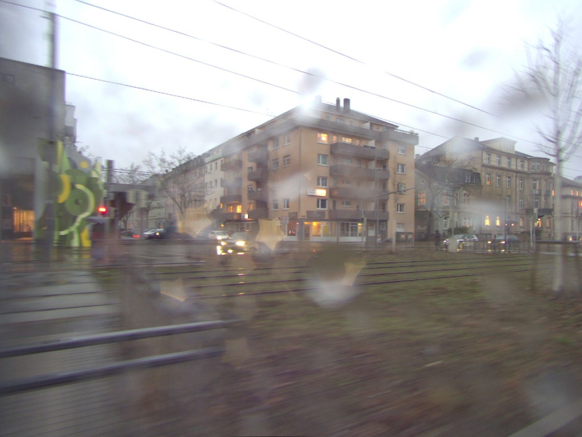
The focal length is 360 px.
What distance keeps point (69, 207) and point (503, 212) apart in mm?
73758

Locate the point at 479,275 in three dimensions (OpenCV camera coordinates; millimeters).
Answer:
(6189, 1792, 12109)

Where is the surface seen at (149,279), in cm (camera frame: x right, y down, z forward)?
(-384, 159, 951)

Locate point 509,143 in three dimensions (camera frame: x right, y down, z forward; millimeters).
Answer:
(43659, -14503, 74293)

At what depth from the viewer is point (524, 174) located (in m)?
76.2

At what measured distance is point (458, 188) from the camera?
2425 inches

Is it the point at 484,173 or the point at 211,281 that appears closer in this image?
the point at 211,281

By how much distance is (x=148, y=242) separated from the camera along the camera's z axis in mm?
12445

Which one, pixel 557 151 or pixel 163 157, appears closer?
pixel 557 151

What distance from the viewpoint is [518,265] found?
1580 centimetres

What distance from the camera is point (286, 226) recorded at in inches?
1762

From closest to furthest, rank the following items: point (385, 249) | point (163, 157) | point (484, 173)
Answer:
point (385, 249)
point (163, 157)
point (484, 173)

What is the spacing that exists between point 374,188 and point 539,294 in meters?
42.5

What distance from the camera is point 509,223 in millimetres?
72860

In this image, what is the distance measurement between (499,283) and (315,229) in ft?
121

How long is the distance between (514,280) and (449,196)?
55119 mm

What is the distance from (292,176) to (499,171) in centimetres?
4717

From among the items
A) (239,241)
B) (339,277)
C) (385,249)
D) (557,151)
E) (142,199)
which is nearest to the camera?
(557,151)

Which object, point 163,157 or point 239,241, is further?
point 163,157

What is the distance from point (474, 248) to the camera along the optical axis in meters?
26.3

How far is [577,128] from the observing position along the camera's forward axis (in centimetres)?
789

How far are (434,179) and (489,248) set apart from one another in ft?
119

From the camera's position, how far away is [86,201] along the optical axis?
29.0 m
